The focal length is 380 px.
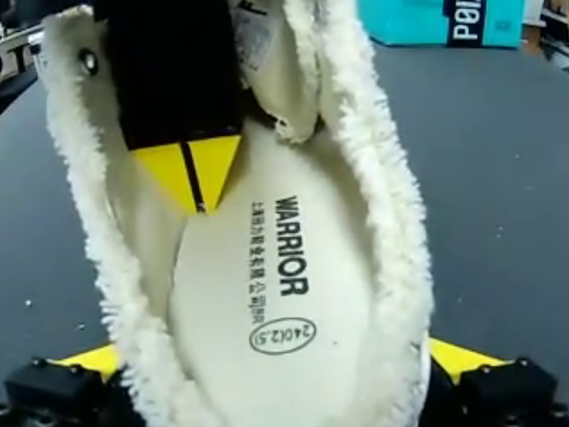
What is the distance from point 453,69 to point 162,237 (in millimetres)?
337

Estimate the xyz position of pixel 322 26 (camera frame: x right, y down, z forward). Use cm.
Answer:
(1.1, -5.3, 9.7)

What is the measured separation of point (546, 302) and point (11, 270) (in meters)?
0.236

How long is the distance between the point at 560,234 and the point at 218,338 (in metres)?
0.158

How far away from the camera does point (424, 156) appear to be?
202 millimetres

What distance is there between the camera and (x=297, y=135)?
0.147 m

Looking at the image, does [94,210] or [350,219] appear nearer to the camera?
[94,210]

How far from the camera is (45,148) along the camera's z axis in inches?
9.93

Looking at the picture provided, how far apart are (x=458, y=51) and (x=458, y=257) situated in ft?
1.186

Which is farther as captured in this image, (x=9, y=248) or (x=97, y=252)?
(x=9, y=248)

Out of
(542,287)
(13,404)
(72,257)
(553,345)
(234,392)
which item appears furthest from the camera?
(72,257)

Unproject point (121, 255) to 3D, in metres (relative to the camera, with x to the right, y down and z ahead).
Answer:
(-0.039, 0.010, 0.085)

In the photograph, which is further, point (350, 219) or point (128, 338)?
point (350, 219)

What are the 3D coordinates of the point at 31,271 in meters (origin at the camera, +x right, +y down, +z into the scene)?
(-0.119, 0.029, 0.147)

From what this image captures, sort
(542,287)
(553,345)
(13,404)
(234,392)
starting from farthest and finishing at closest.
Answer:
(542,287) → (553,345) → (234,392) → (13,404)

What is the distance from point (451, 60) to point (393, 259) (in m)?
0.371

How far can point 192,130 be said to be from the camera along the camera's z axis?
130mm

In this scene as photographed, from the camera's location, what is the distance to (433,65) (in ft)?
1.124

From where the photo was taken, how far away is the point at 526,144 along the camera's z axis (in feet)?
0.691

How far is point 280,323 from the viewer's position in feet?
0.316

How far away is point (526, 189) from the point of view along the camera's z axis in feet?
0.566

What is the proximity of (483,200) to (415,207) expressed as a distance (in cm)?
11.2

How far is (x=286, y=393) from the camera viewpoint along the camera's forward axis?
78mm
